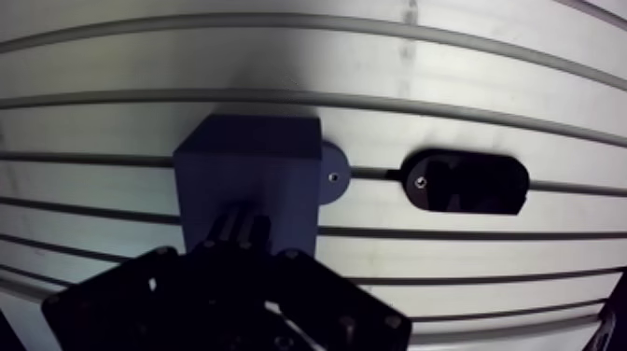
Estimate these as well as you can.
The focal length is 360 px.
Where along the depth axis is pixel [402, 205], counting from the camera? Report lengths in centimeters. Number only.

25.9

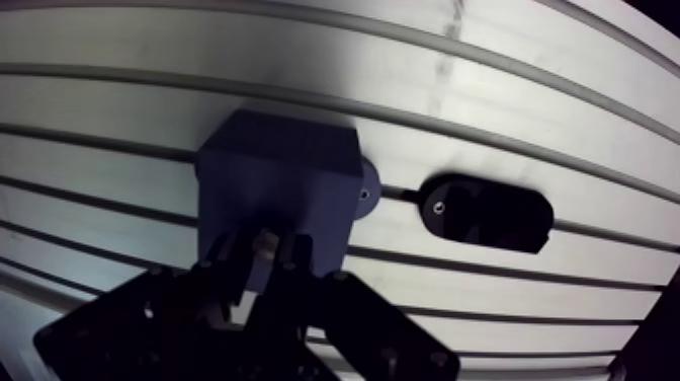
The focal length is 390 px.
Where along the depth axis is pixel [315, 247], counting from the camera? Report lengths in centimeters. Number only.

18.7

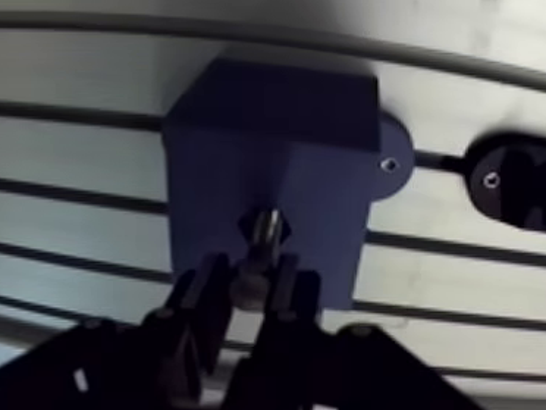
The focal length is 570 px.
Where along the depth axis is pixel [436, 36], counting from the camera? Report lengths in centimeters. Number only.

22.6

